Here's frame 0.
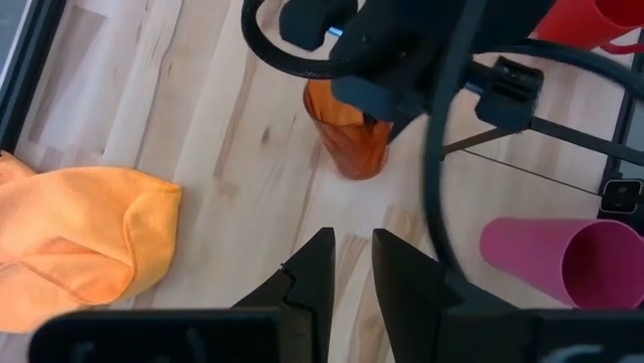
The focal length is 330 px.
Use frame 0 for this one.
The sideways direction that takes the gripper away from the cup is left.
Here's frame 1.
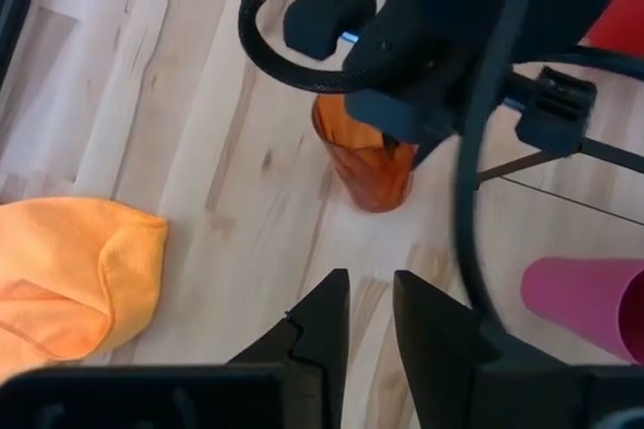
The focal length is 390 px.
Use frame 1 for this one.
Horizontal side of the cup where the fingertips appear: left
